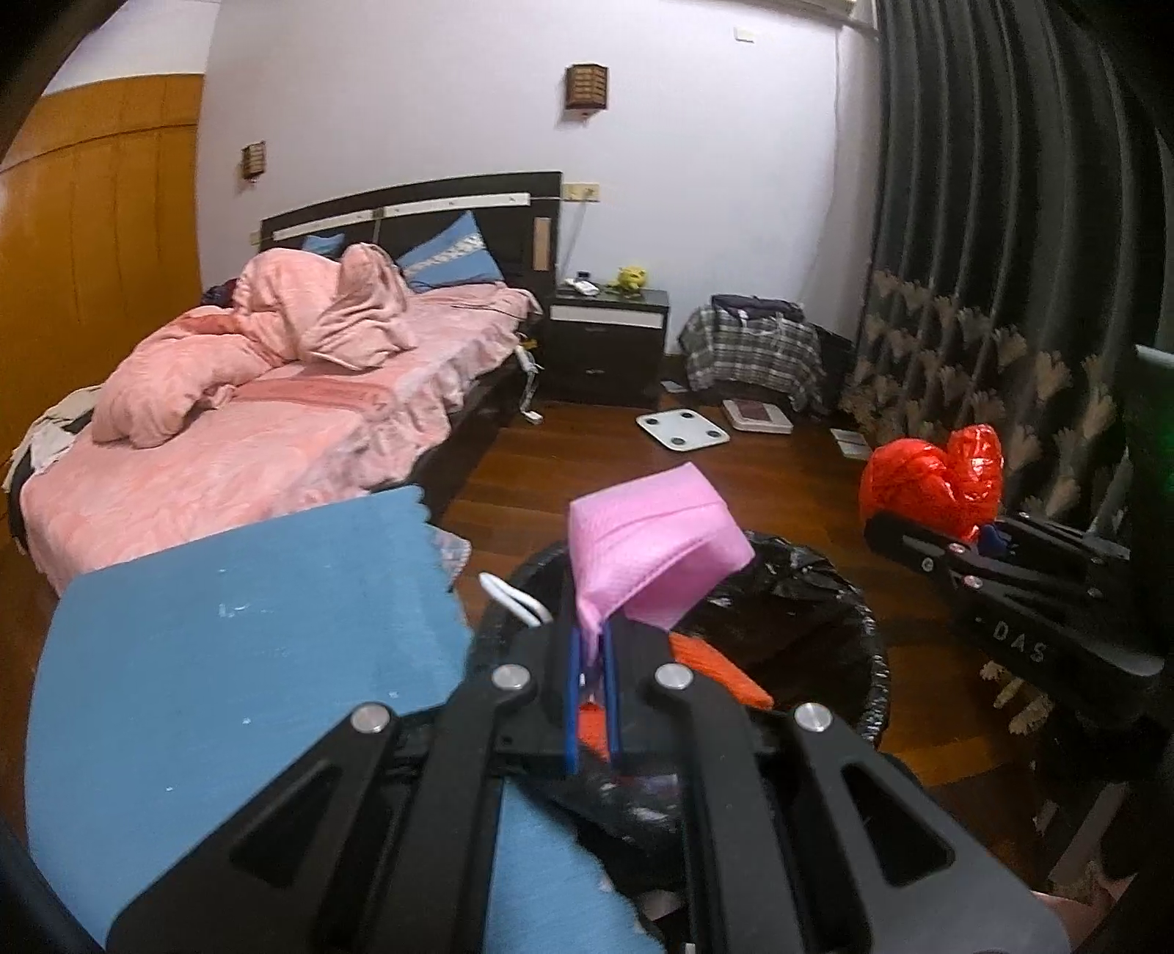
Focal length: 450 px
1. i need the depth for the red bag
13.9 centimeters.
